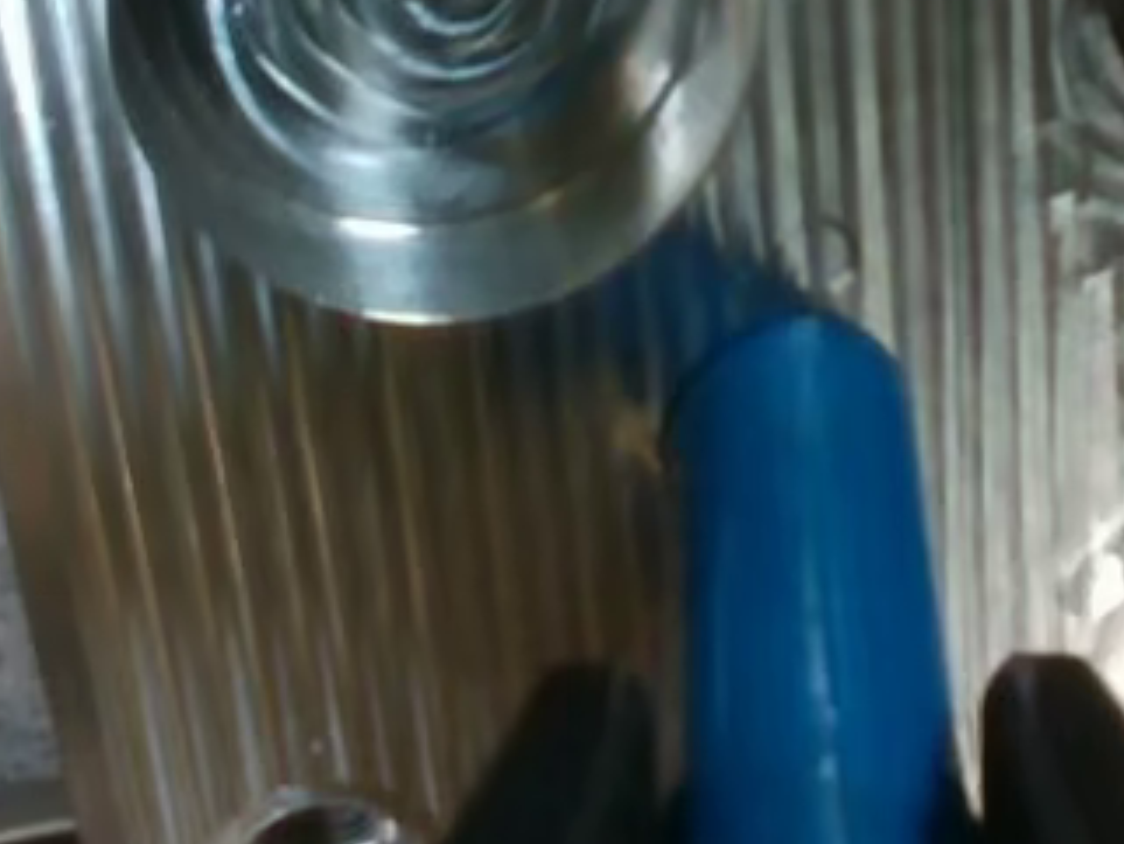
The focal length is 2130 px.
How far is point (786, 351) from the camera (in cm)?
14.4
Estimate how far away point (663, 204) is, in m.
0.144
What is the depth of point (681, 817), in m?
0.106
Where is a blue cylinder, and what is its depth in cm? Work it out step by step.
Position in the image: (800, 628)
Endpoints: (690, 660), (942, 657)
Apparent size = sqrt((942 - 690)^2 + (660 - 657)^2) = 252 px
Physical size ≈ 1.4 cm
Distance from the camera = focal length * physical size / apparent size = 2130 * 1.4 / 252 = 11.8 cm
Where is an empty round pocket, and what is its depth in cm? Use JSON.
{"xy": [428, 15], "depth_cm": 14.1}
